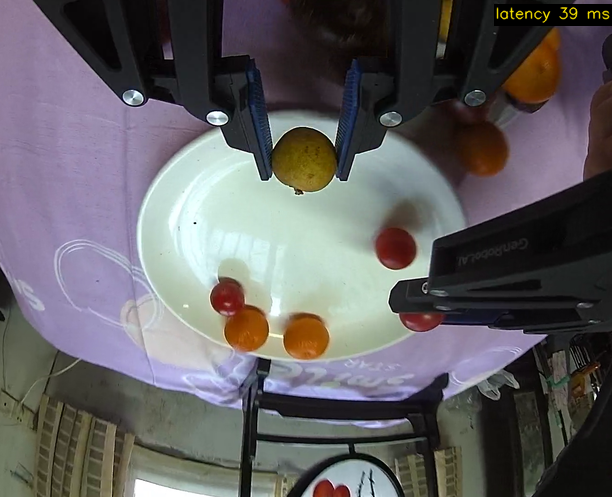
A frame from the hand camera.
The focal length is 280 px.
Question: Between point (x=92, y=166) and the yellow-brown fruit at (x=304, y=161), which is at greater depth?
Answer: point (x=92, y=166)

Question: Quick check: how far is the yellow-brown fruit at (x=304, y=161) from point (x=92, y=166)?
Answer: 17.8 centimeters

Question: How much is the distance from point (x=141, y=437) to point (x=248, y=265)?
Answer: 91.9 centimeters

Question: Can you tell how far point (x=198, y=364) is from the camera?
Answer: 36.7 centimeters

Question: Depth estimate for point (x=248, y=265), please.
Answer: 23.6 centimeters

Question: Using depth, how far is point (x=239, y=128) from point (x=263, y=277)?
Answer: 17.6 centimeters

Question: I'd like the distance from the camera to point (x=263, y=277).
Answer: 24.7 centimeters

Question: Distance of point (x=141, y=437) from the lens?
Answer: 67.7 centimeters

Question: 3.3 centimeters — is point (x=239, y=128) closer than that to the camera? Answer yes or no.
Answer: no

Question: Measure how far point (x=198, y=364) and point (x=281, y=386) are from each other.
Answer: 14.2 centimeters

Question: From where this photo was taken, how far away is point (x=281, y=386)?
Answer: 42.4 centimeters

